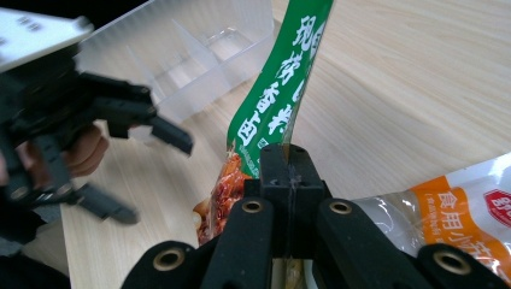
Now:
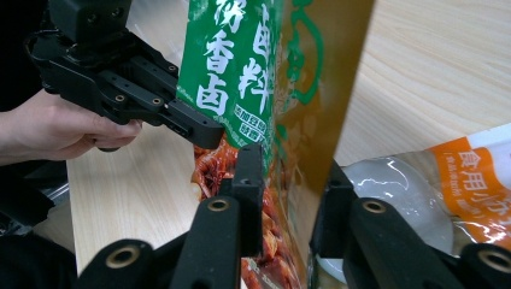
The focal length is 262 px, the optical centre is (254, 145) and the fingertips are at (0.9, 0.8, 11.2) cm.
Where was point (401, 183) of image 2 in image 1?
[387, 224]
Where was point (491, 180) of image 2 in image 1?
[466, 220]
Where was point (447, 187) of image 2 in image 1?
[428, 226]
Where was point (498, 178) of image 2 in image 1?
[472, 219]
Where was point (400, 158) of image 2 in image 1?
[386, 199]
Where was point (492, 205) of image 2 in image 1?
[466, 248]
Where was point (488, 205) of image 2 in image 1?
[463, 247]
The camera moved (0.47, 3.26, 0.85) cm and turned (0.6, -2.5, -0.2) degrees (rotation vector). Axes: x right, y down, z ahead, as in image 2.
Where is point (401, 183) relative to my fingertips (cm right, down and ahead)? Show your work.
In image 1: (387, 224)
Lens distortion: small
With the camera's turn undone = (387, 224) rotated by (-0.6, 2.5, 0.2) degrees = (402, 229)
Parallax in y = 229 - 183 = 46 px
Pixels from centre = 229 - 145 = 84 px
Depth = (focal length · move down - pixels from centre · move ahead) / parallax = (262 · 3.26 - 84 · 0.85) / 46 = (854.12 - 71.4) / 46 = 782.72 / 46 = 17.0 cm
Right of the camera = (x - centre x) · depth / focal length = (401 - 254) · 17.0 / 262 = 9.5 cm
Down from the camera = (y - centre y) · depth / focal length = (183 - 145) · 17.0 / 262 = 2.5 cm
From the fingertips = (right, down, depth) - fingertips = (9.5, 2.5, 17.0) - (0.9, 0.8, 11.2) = (8.6, 1.7, 5.8) cm
Would the fingertips close on that exact spot? no
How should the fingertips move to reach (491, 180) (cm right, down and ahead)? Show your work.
In image 1: (466, 220)
Lens distortion: small
With the camera's turn undone = (466, 220) rotated by (-0.6, 2.5, 0.2) degrees = (486, 227)
Parallax in y = 227 - 180 = 47 px
Pixels from centre = 227 - 145 = 82 px
Depth = (focal length · move down - pixels from centre · move ahead) / parallax = (262 · 3.26 - 82 · 0.85) / 47 = (854.12 - 69.7) / 47 = 784.42 / 47 = 16.7 cm
Right of the camera = (x - centre x) · depth / focal length = (491 - 254) · 16.7 / 262 = 15.1 cm
Down from the camera = (y - centre y) · depth / focal length = (180 - 145) · 16.7 / 262 = 2.2 cm
From the fingertips = (right, down, depth) - fingertips = (15.1, 2.2, 16.7) - (0.9, 0.8, 11.2) = (14.2, 1.4, 5.5) cm
Would the fingertips close on that exact spot? no
